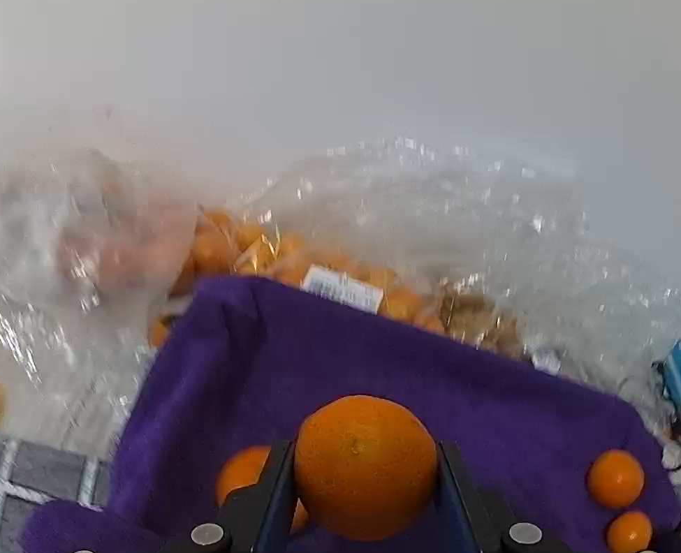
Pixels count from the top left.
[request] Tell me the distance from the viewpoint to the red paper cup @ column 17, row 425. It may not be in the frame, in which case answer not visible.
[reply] not visible
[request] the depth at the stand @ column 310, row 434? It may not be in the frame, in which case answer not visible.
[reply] not visible
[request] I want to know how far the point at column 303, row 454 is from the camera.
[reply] Around 10.0 centimeters.
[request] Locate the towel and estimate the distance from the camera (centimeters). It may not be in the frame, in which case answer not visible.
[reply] column 511, row 408, 28.2 centimeters
